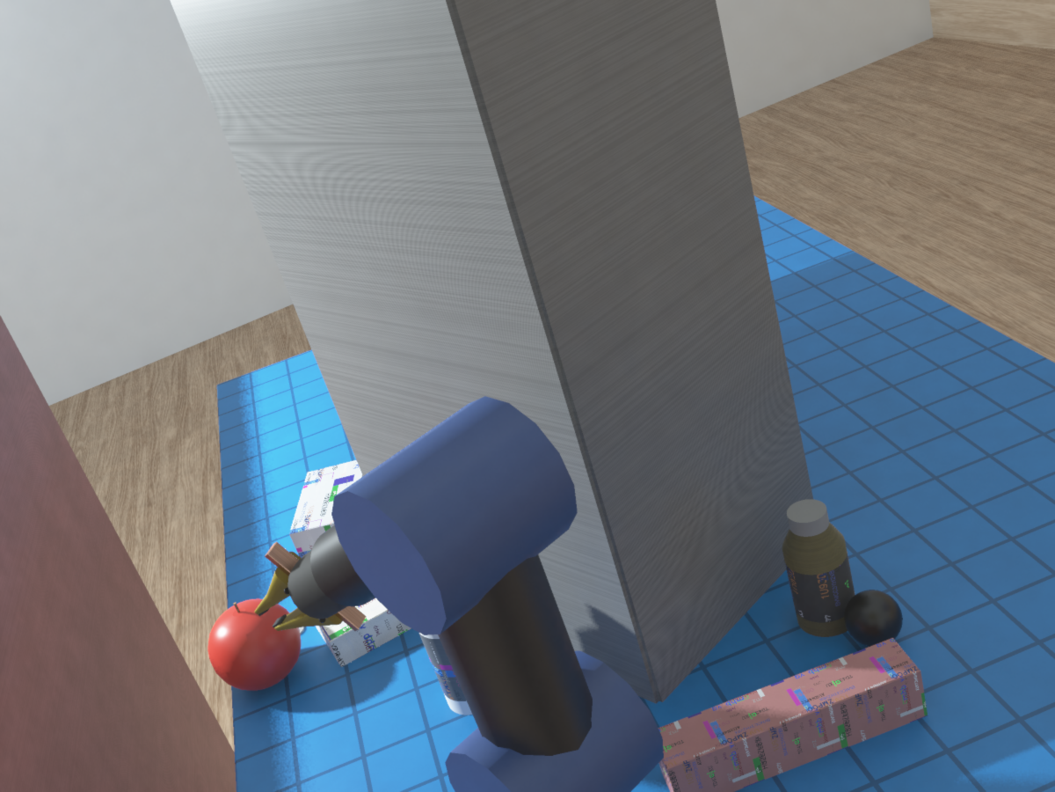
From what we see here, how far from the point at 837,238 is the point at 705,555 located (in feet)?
9.21

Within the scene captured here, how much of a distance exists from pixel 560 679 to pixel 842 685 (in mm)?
287

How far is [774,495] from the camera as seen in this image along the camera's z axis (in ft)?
3.18

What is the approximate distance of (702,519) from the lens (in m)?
0.90

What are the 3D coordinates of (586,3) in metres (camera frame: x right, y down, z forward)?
(0.037, -0.246, 0.733)

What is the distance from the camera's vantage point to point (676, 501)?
0.88 m

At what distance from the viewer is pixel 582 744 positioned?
62.6 centimetres

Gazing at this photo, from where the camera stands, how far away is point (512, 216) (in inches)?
28.38

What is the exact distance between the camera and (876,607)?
87.1 cm

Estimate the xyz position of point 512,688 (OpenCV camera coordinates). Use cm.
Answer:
(-0.7, 15.0, 59.8)

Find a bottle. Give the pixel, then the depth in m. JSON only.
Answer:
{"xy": [817, 569], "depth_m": 0.885}

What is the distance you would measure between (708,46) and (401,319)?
0.29m

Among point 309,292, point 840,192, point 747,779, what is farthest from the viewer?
point 840,192

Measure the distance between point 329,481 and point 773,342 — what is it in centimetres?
49.2

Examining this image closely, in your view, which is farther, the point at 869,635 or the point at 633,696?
the point at 869,635

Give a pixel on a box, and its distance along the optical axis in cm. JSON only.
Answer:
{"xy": [793, 721], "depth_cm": 79.4}

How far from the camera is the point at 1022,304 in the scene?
2.89m

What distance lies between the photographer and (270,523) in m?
1.32

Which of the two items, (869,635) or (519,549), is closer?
(519,549)
